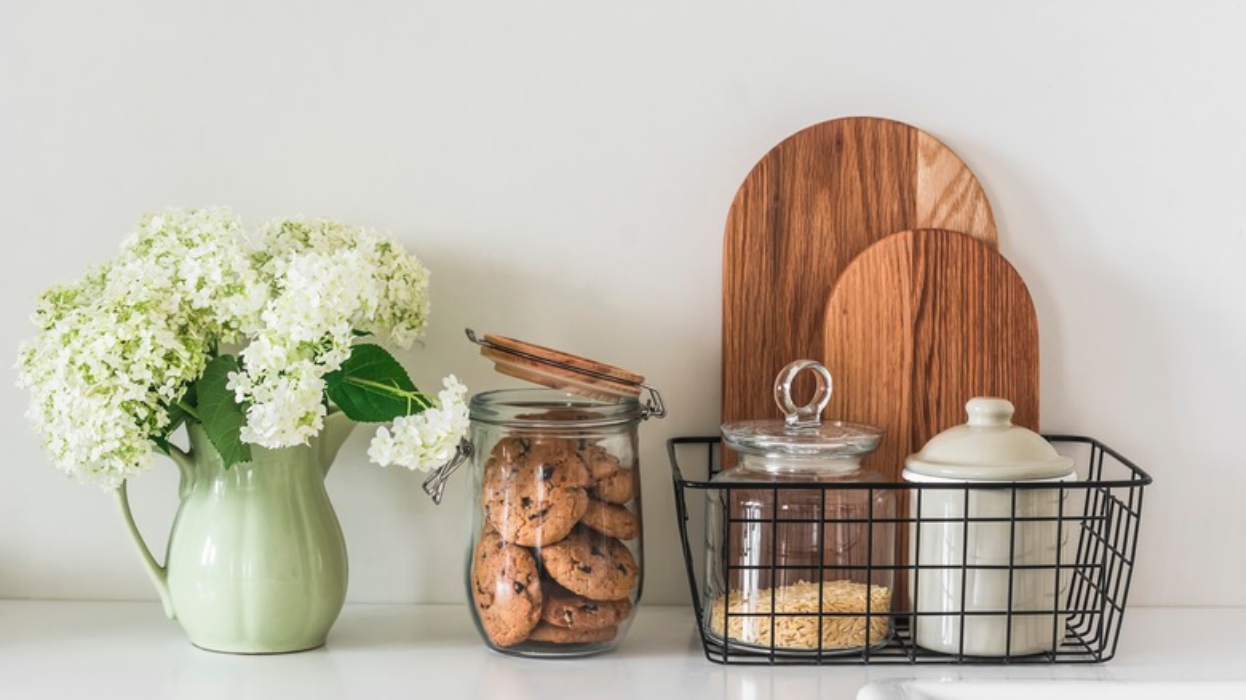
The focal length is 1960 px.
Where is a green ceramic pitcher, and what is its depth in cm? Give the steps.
Position in the image: (254, 545)
Endpoints: (229, 651), (273, 449)
Apparent span = √((273 − 229)² + (651 − 449)²) = 207 px
Actual span ≈ 13.3 cm
Distance from the camera = focal length × actual span ÷ apparent span = 1960 × 13.3 ÷ 207 = 125.9 cm
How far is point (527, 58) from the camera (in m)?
1.37
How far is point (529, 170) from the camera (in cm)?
137.5
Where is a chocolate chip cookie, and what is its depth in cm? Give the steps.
Position in the image: (505, 590)
Endpoints: (496, 534), (515, 643)
Apparent span = √((515 − 496)² + (643 − 534)²) = 111 px
Actual span ≈ 6.9 cm
Distance from the camera = focal length × actual span ÷ apparent span = 1960 × 6.9 ÷ 111 = 121.8 cm
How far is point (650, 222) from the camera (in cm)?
137.6
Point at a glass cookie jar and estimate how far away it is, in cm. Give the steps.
Position in the image: (553, 505)
Endpoints: (553, 656), (556, 352)
Apparent span = √((556 − 553)² + (656 − 352)²) = 304 px
Actual span ≈ 19.2 cm
Distance from the camera = focal length × actual span ÷ apparent span = 1960 × 19.2 ÷ 304 = 123.8 cm
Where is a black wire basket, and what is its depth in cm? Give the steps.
Position in the image: (898, 622)
Endpoints: (687, 574), (1133, 560)
Apparent span = √((1133 − 687)² + (574 − 560)²) = 446 px
Actual span ≈ 29.0 cm
Distance from the camera = focal length × actual span ÷ apparent span = 1960 × 29.0 ÷ 446 = 127.4 cm
